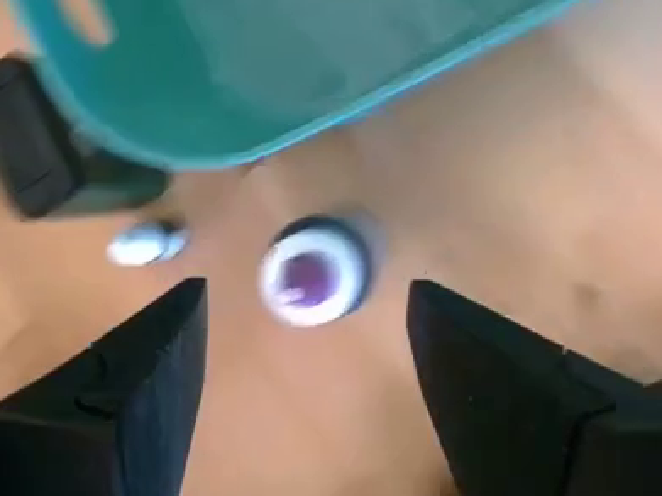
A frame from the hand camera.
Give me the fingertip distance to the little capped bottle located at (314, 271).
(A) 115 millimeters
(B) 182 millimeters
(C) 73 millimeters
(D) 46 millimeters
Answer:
D
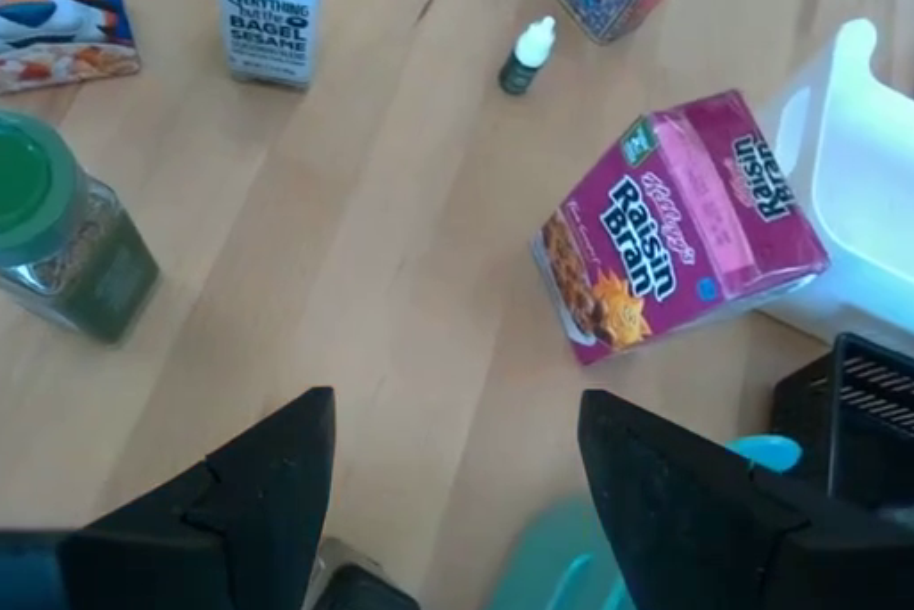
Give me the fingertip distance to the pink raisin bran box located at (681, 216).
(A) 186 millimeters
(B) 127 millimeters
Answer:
B
